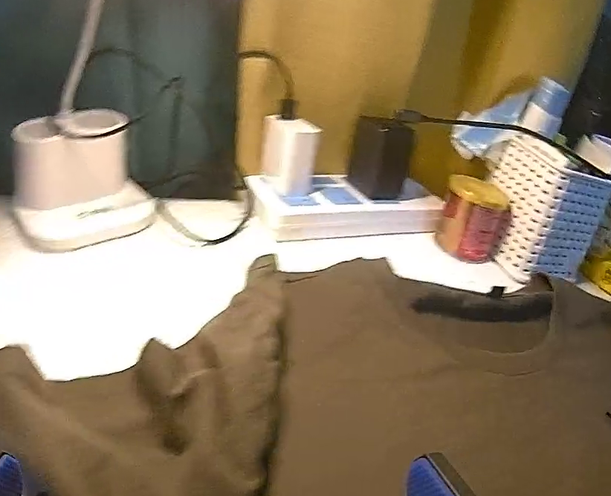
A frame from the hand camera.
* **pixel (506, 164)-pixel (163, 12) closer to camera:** pixel (163, 12)
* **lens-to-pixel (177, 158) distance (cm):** 37.8
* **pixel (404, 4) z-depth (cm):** 32.9
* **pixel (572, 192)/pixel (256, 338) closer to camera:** pixel (256, 338)
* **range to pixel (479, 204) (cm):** 37.3
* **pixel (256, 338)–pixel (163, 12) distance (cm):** 25.6
